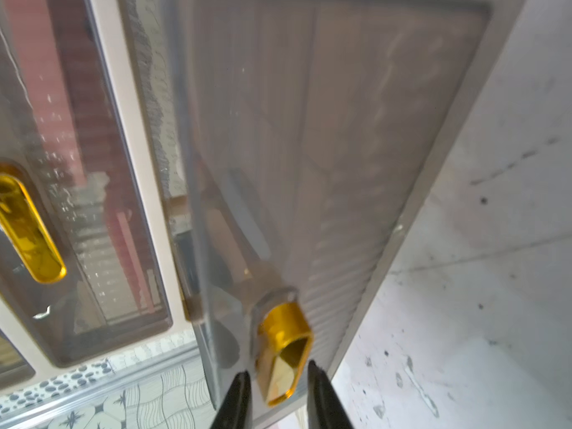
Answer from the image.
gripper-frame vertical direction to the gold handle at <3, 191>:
up
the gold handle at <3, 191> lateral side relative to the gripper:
left
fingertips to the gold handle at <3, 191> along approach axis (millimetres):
31
